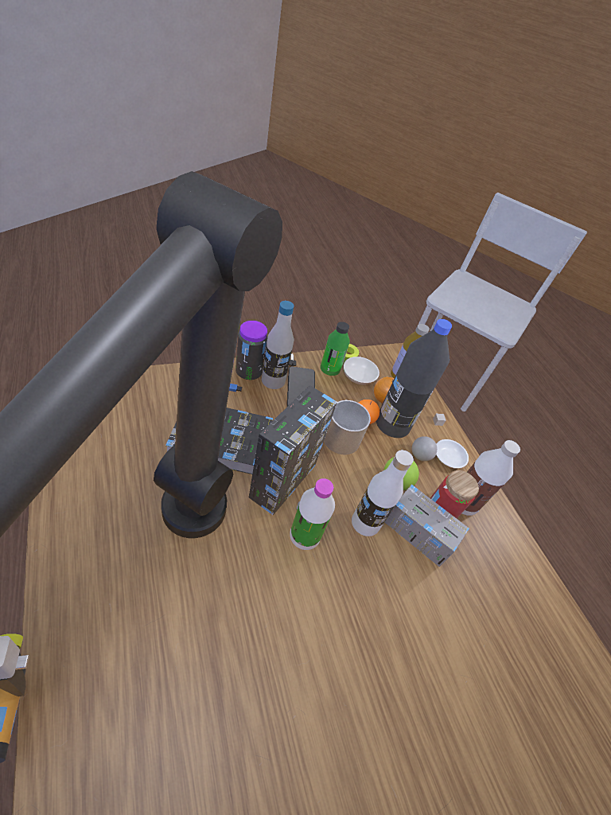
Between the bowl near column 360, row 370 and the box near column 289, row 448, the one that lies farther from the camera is the bowl.
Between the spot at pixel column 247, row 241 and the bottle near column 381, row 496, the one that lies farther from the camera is the bottle near column 381, row 496.
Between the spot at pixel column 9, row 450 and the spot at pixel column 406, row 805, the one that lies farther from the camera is the spot at pixel column 406, row 805.
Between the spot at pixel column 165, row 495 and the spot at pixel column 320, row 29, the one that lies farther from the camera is the spot at pixel column 320, row 29.
